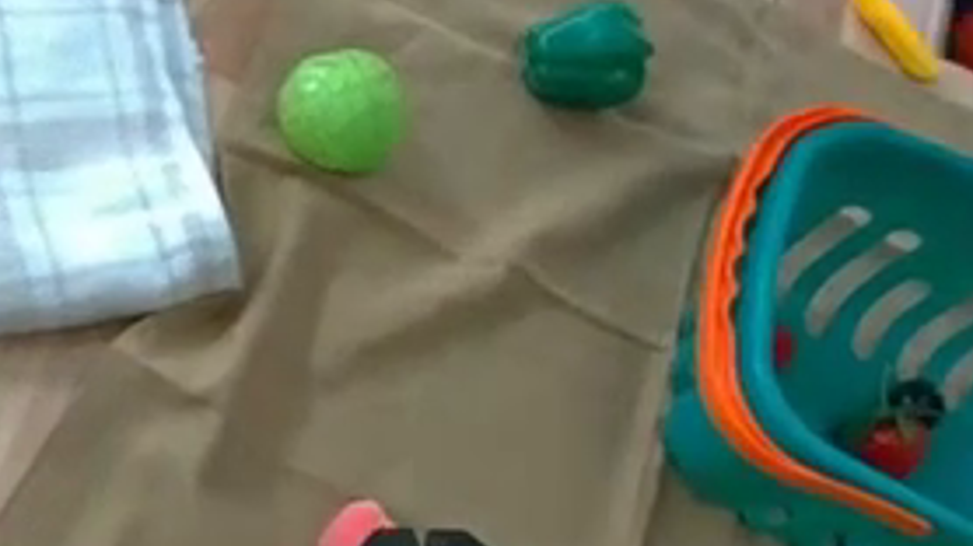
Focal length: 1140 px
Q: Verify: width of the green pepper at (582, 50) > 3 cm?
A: Yes
